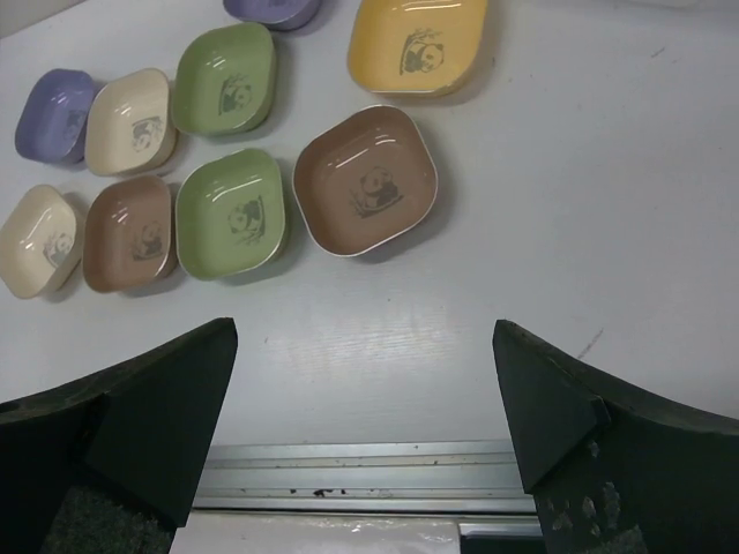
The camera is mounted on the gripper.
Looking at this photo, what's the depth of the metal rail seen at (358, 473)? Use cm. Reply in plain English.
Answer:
The metal rail seen at (358, 473) sits about 43.1 cm away.
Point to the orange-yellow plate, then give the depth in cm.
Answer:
(418, 46), 49.7 cm
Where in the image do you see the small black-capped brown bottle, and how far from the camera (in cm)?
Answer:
I don't see the small black-capped brown bottle anywhere in the frame.
